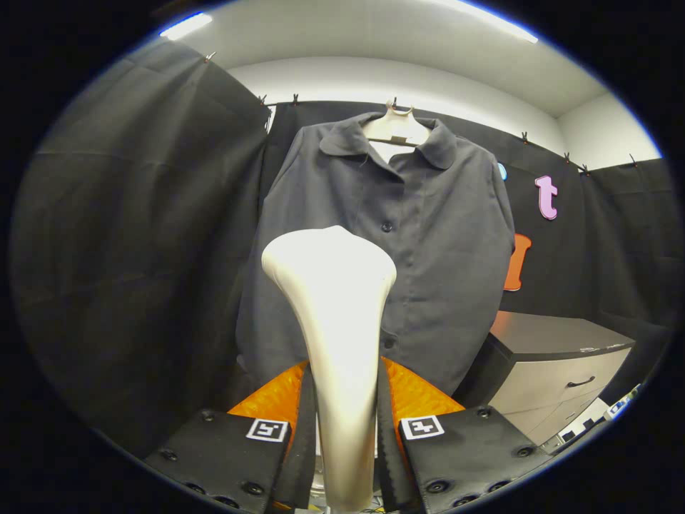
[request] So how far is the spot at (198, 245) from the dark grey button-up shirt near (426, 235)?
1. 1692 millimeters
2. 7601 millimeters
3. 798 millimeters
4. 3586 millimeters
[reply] 3
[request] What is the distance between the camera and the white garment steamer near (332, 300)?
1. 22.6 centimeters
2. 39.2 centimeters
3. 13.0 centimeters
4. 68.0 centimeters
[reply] 3
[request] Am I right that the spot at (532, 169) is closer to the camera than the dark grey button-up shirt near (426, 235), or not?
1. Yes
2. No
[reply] 2
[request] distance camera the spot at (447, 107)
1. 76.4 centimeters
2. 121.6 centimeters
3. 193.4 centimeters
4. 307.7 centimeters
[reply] 2
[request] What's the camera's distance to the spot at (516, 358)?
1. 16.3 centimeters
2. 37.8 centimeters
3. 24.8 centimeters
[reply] 3
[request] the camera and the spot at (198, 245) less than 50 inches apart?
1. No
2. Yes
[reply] 2
